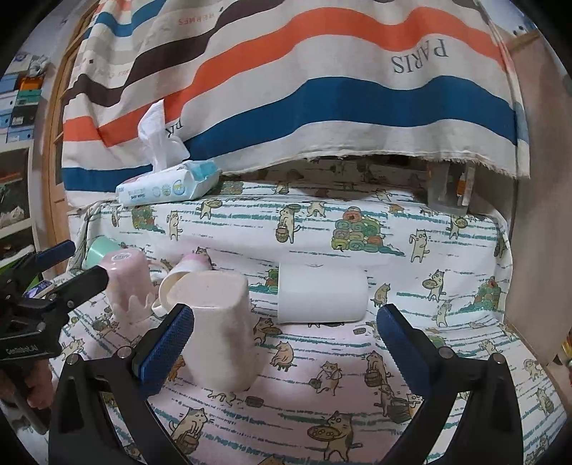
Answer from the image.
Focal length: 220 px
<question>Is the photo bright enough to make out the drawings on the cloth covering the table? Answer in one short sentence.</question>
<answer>Yes, the scene is bright enough to see the drawings clearly.</answer>
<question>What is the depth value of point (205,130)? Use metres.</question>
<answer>0.369 m.</answer>
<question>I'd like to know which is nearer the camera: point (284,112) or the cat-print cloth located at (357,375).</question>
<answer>The cat-print cloth located at (357,375).</answer>
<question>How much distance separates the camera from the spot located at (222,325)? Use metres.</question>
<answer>0.150 m.</answer>
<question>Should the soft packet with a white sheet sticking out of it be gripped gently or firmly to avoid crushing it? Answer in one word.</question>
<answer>Gently</answer>
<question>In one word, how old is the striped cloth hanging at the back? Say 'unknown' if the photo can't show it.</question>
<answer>Unknown</answer>
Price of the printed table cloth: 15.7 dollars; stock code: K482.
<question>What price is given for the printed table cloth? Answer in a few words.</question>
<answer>15.7 dollars</answer>
